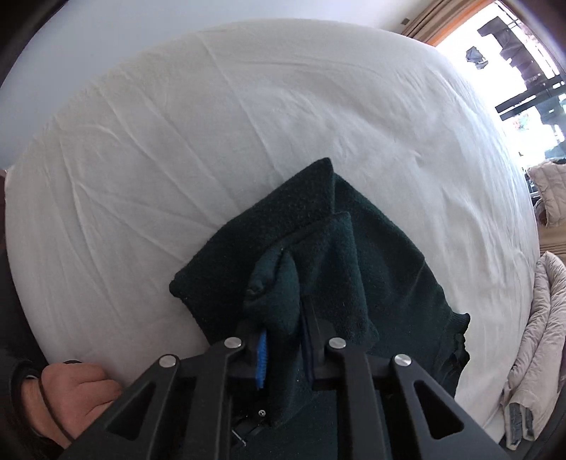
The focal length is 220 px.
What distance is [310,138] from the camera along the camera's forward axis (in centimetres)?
18.9

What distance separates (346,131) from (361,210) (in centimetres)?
9.0

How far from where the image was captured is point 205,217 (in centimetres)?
16.1

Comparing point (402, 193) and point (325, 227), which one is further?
point (402, 193)

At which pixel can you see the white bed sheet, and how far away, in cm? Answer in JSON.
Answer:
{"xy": [212, 124], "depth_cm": 16.5}

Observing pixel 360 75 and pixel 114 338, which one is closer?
pixel 114 338

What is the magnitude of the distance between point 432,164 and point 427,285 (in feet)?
0.582

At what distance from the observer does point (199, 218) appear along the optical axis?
6.31 inches

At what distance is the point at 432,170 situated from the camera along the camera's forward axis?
247 millimetres

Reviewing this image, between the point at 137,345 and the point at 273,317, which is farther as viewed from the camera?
the point at 137,345

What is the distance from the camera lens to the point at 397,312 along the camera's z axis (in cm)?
20.1

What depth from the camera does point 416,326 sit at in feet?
0.688

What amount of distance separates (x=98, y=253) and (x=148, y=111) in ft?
0.458

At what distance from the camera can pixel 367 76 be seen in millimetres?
224

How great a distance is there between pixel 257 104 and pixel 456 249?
1.082 feet

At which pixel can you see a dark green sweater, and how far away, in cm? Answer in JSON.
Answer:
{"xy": [382, 255], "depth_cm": 19.8}

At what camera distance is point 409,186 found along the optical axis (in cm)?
22.6

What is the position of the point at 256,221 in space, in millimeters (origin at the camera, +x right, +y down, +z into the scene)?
(-20, -17, 159)

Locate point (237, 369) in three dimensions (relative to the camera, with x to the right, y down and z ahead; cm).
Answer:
(-1.7, 4.6, 6.9)
